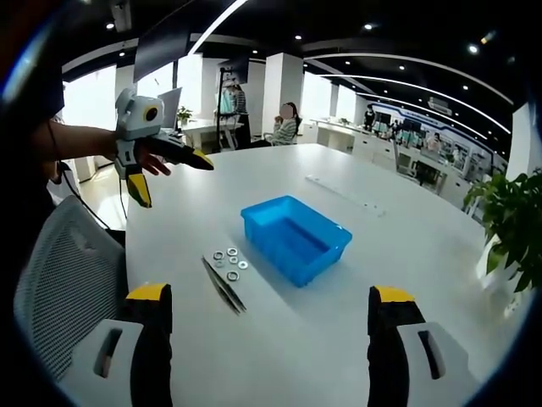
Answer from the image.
Report the depth value at the container at pixel [296, 236].
=> Approximately 0.343 meters
Report the depth value at pixel [334, 68].
=> Approximately 3.756 meters
Report the depth value at pixel [329, 64].
=> Approximately 3.630 meters
Report the depth value at pixel [356, 226].
=> Approximately 0.387 meters
Report the depth value at pixel [247, 158].
=> Approximately 0.780 meters
Report the depth value at pixel [179, 206].
=> Approximately 0.409 meters
Judge whether pixel [327, 324] lies more than 0.14 meters away from the camera.
=> Yes
